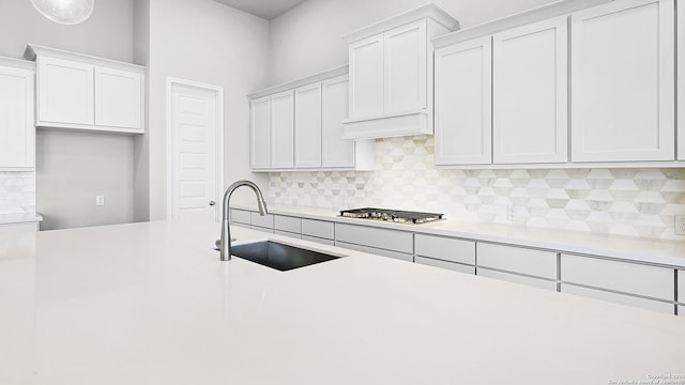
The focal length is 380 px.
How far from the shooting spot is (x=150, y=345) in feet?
2.74

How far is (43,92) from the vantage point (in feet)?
11.8

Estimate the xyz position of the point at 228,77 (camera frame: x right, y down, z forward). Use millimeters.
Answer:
(-1465, -1479, 4922)

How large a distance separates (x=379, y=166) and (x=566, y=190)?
1.73 meters

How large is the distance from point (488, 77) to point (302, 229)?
7.17 ft

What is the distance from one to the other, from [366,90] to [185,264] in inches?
92.2

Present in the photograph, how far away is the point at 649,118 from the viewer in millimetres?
2059

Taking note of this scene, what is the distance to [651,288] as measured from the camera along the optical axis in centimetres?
184

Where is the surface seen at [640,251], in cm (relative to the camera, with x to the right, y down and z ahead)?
(147, 29, 189)

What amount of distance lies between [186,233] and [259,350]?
170cm

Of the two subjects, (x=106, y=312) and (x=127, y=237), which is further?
(x=127, y=237)

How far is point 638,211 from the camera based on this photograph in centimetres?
236

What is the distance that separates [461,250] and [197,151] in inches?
137

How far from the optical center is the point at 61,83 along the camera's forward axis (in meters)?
3.69

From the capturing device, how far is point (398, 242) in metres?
2.92

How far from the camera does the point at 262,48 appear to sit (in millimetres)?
5316

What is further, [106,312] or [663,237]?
[663,237]

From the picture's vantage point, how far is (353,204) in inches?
165

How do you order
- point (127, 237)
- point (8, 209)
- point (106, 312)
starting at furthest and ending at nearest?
1. point (8, 209)
2. point (127, 237)
3. point (106, 312)

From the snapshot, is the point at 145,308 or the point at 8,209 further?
the point at 8,209

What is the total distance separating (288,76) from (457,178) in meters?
2.86

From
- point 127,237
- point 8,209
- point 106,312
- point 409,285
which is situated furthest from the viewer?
point 8,209

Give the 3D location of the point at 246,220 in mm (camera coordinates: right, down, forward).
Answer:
(-1143, 339, 4570)
